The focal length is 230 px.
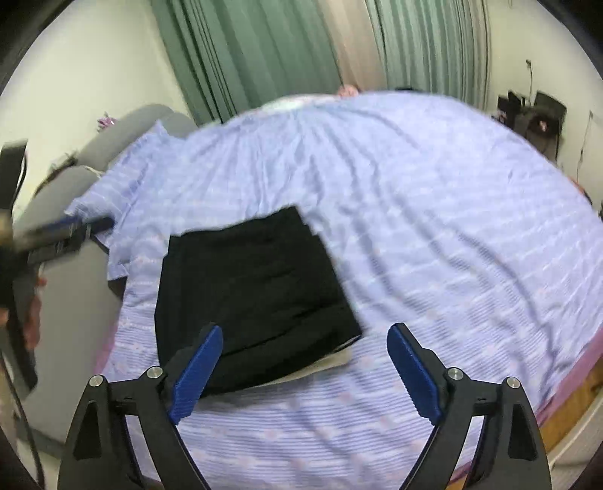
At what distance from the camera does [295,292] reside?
34.2 cm

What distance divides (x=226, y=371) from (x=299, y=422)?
0.144m

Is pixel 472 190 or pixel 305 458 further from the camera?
pixel 472 190

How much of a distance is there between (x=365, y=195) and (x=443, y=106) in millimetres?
1136

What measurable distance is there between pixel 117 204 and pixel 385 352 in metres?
0.821

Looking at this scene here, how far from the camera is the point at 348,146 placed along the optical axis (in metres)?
0.735

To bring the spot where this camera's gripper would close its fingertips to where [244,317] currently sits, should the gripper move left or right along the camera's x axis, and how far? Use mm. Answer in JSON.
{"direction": "left", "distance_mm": 91}

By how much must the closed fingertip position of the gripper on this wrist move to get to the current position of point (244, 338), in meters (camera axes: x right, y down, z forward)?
(-0.087, 0.078, 0.182)

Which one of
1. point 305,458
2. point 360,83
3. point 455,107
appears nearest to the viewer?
point 305,458

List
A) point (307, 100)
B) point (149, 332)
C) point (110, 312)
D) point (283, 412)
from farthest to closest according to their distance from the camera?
point (307, 100) > point (110, 312) > point (149, 332) > point (283, 412)

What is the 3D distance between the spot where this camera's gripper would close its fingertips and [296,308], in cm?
20.0

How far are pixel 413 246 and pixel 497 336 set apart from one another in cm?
26.0

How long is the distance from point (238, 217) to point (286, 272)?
255 millimetres

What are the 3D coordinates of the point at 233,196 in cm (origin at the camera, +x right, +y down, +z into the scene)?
(-19.2, -16.5, 59.0)

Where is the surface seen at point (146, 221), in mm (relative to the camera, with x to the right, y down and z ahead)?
(-420, -99, 509)

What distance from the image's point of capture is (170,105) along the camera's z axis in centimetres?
137.1

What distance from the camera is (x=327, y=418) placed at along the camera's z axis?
0.969 feet

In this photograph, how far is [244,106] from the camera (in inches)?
68.97

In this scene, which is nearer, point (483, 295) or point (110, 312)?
point (483, 295)

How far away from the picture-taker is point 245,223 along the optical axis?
1.479ft

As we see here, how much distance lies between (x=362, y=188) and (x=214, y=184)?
41.2 centimetres

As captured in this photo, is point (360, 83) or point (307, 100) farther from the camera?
point (360, 83)

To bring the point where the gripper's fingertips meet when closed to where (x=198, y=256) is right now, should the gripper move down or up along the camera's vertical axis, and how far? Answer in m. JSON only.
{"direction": "up", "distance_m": 0.040}

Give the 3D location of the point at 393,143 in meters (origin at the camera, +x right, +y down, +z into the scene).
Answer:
(0.316, -0.407, 0.715)

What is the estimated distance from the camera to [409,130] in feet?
2.556

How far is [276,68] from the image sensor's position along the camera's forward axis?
151.5cm

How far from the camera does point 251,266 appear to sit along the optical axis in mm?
385
